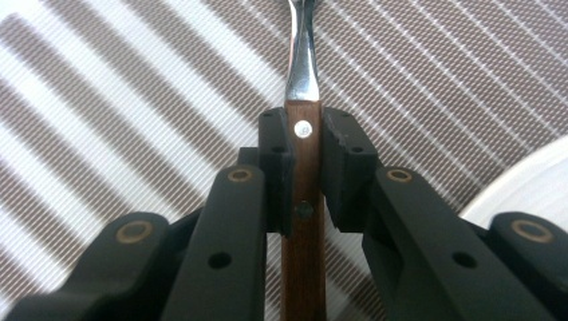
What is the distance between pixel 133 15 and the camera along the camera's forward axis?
119 mm

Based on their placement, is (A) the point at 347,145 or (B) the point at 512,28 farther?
(B) the point at 512,28

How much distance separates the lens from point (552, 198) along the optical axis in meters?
0.090

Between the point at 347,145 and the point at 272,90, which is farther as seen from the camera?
the point at 272,90

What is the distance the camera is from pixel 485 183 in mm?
120

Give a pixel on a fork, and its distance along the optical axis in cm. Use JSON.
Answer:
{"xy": [304, 166], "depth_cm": 10.1}

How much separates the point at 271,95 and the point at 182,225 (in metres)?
0.066

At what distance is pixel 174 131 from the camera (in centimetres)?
11.7

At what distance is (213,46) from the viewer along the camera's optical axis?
11.9cm

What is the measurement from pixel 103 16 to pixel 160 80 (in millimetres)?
36

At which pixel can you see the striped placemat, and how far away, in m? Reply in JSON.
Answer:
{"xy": [135, 100], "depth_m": 0.117}

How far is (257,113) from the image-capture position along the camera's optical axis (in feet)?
0.387

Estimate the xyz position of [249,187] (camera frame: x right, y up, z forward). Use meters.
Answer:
(-0.009, -0.007, 0.074)

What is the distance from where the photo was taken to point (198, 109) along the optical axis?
0.117 metres

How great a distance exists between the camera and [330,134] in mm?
92

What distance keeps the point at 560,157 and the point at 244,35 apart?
4.48 inches

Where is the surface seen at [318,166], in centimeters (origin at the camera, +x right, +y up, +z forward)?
(1.2, -0.2, 10.1)

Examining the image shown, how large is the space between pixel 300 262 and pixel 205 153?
0.056 m

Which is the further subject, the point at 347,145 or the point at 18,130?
the point at 18,130
